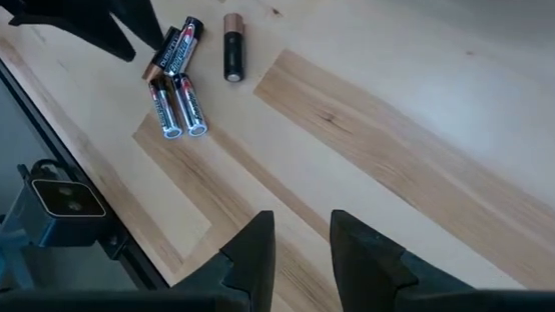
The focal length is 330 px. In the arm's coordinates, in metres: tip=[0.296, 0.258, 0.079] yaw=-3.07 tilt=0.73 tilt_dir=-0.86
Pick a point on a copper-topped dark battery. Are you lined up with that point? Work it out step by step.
Copper-topped dark battery: at (234, 23)
Where the gripper would land if lowered straight down: (357, 232)
Offset right in the image ≈ -0.078 m
Offset up in the image ≈ 0.151 m
Image right, in the arm's axes = (cos(yaw), sin(yaw)) = (cos(-3.07), sin(-3.07)) = (-0.997, -0.072)
Image up, in the arm's axes = (-sin(yaw), cos(yaw)) = (0.072, -0.997)
Move = offset right × image right + offset up × image up = -0.078 × (-0.997, -0.072) + 0.151 × (0.072, -0.997) = (0.089, -0.145) m
New position = tip + move = (0.296, 0.258) + (0.089, -0.145) = (0.385, 0.113) m
Distance to move = √(0.089² + (-0.145)²) = 0.170 m
Lined up (within 0.02 m)? 0.170 ≥ 0.02, so no
